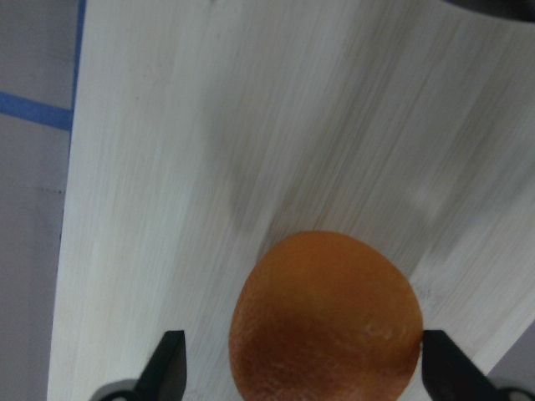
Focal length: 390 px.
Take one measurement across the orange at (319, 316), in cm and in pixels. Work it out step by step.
Real size ≈ 7.1 cm
Edges: (233, 316), (421, 316)
Size in the image = 421 - 233 = 188 px
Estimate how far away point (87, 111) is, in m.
0.16
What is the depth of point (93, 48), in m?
0.14
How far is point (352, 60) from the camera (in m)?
0.15
